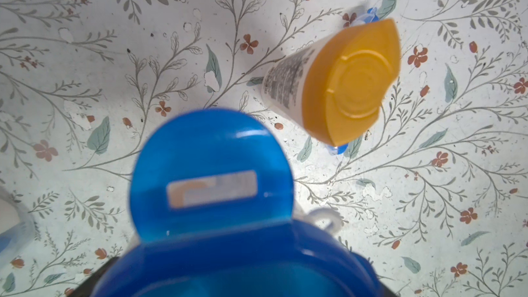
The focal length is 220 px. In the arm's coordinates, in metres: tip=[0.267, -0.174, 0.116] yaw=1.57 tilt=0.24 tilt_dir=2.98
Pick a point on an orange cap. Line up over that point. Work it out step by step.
Orange cap: at (355, 82)
Spot straight below the gripper: (232, 173)
Gap right in the picture ≈ 0.044 m
Gap up in the picture ≈ 0.073 m
Picture right, in the arm's axes = (cos(yaw), sin(yaw)) = (cos(1.57), sin(1.57)) = (0.001, 1.000)
Picture up, in the arm's axes = (-sin(yaw), cos(yaw)) = (-1.000, 0.001)
Move = gap right · picture right + gap up · picture up = 0.044 · (0.001, 1.000) + 0.073 · (-1.000, 0.001) = (-0.073, 0.044) m
Target = tip + move = (0.267, -0.174) + (-0.073, 0.044) = (0.194, -0.130) m
Length of the move = √((-0.073)² + 0.044²) = 0.085 m
Lined up before moving (within 0.02 m)? 0.085 ≥ 0.02, so no
